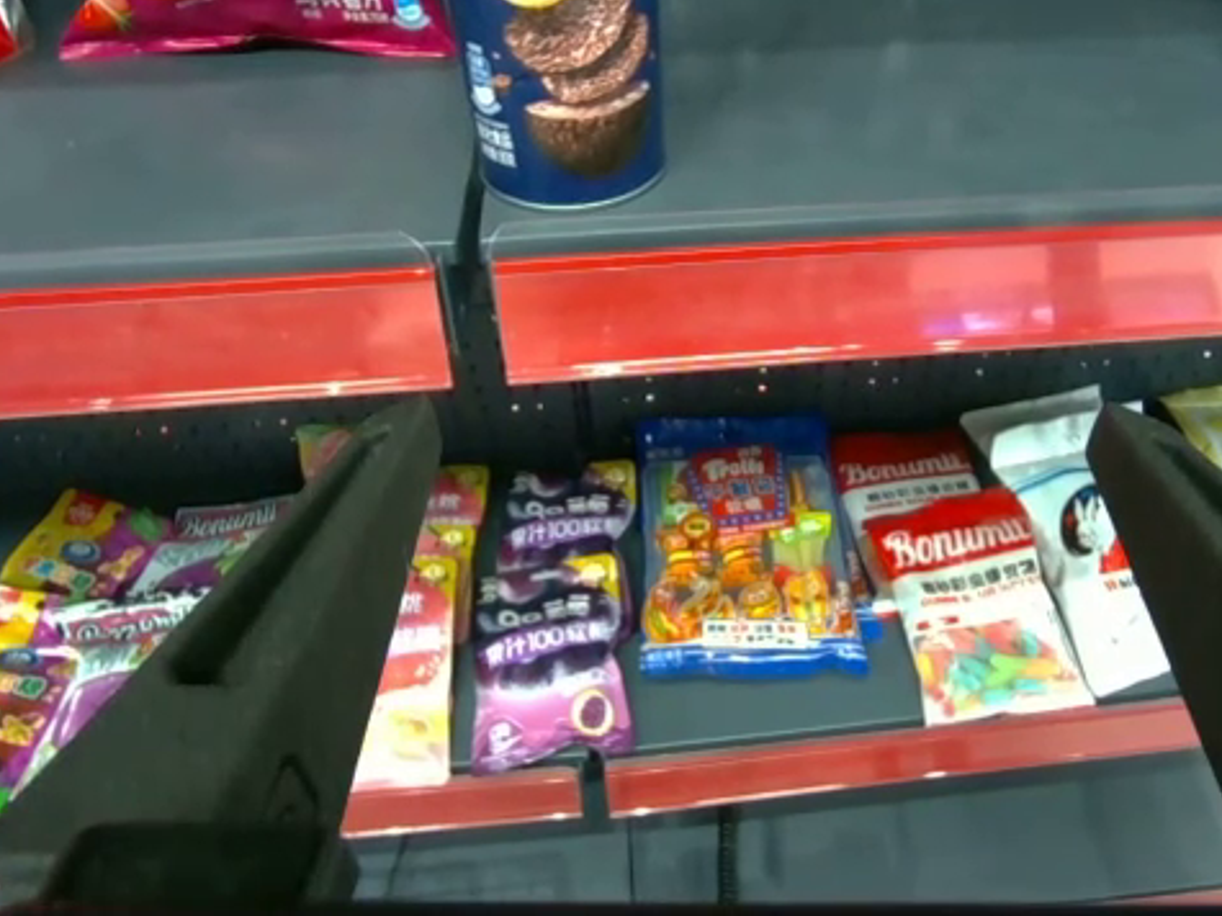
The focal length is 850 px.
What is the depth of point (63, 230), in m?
0.28
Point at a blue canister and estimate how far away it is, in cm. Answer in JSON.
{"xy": [567, 93], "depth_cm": 25.6}
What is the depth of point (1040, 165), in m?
0.30
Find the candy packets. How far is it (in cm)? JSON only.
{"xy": [747, 557], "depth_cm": 64.8}
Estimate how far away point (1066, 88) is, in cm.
34.8
